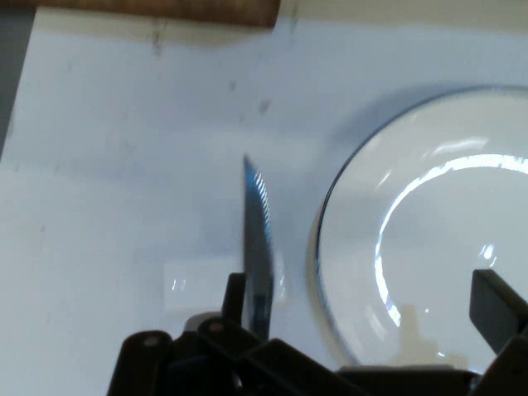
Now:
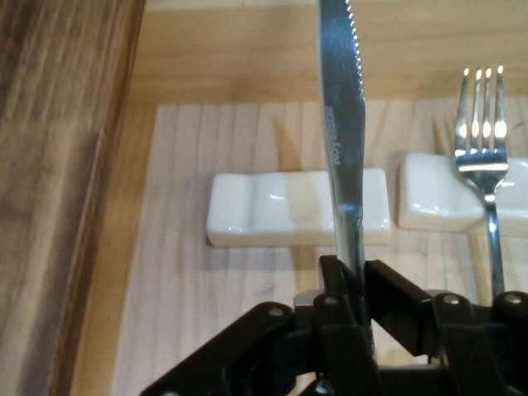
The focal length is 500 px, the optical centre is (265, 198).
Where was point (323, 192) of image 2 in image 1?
out of view
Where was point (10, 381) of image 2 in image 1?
out of view
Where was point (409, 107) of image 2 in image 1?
out of view
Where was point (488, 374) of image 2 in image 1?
on the gripper
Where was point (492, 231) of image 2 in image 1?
out of view
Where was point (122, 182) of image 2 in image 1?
out of view
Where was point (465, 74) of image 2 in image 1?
out of view
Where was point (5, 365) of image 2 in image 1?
out of view
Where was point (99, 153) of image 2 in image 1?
out of view
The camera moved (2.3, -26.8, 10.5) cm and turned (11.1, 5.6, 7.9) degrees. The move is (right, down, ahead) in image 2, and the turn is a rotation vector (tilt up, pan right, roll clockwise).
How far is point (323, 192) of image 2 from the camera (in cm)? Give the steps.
In image 1: out of view, so can't triangulate
Estimated depth ≈ 29.4 cm
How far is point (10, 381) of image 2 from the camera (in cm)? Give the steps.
In image 1: out of view, so can't triangulate
Estimated depth ≈ 18.0 cm
